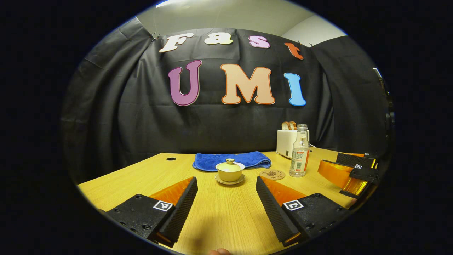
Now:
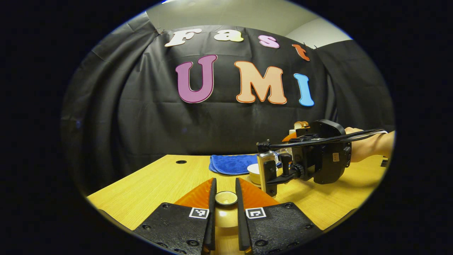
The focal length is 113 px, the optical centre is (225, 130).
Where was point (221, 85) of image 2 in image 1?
[208, 88]
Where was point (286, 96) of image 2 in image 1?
[274, 97]
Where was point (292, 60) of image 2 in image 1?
[283, 59]
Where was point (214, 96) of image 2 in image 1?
[202, 99]
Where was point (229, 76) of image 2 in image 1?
[216, 79]
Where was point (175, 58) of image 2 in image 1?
[167, 64]
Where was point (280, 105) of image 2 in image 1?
[268, 106]
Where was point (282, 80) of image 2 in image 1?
[270, 80]
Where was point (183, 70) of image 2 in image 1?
[175, 75]
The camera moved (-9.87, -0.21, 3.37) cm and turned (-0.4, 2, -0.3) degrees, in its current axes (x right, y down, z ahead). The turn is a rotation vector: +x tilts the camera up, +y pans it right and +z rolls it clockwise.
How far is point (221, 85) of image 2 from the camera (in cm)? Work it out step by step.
Match in image 1: (208, 88)
Lens distortion: too large to triangulate
Depth by eye ≈ 60.3 cm
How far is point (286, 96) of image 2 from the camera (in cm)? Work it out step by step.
Match in image 1: (274, 97)
Lens distortion: too large to triangulate
Depth by eye ≈ 63.3 cm
